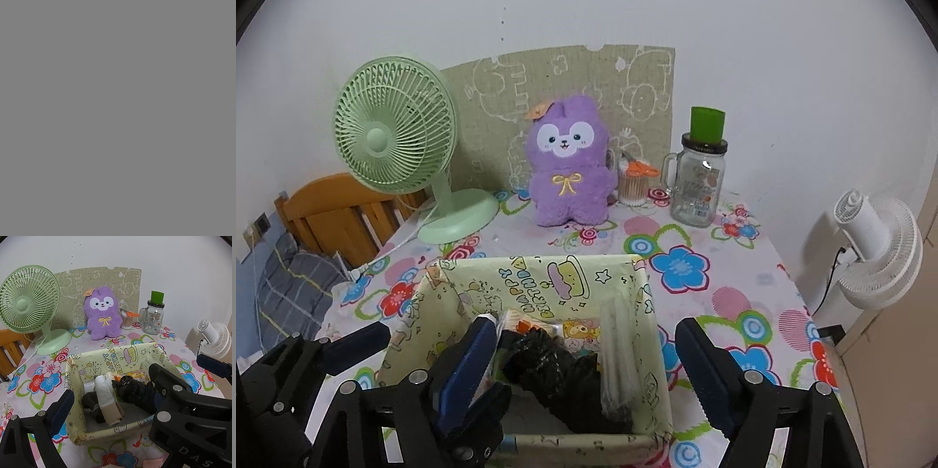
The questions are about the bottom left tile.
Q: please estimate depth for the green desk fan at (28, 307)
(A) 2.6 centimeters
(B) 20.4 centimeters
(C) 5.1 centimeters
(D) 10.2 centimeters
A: (B) 20.4 centimeters
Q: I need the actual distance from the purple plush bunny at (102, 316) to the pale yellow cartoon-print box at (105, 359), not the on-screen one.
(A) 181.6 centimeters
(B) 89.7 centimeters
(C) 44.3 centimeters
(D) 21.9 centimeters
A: (D) 21.9 centimeters
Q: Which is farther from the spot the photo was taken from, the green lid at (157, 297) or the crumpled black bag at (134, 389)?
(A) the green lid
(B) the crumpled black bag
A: (A) the green lid
